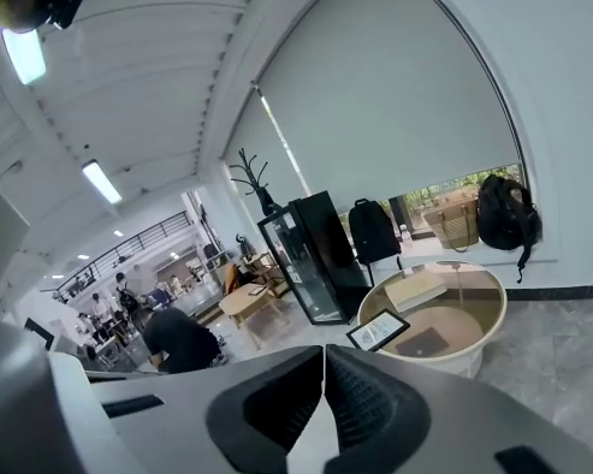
* **the spot at 189,309 z distance from camera:** 3.49 meters
* **the spot at 249,235 camera distance:** 3.48 meters
* **the spot at 339,282 camera range:** 1.41 meters
* **depth reading for the spot at 187,342:** 1.42 meters
* **the spot at 428,244 vs the spot at 278,187 farther:** the spot at 278,187
* **straight-line distance the spot at 428,244 to the spot at 250,179:** 1.68 meters
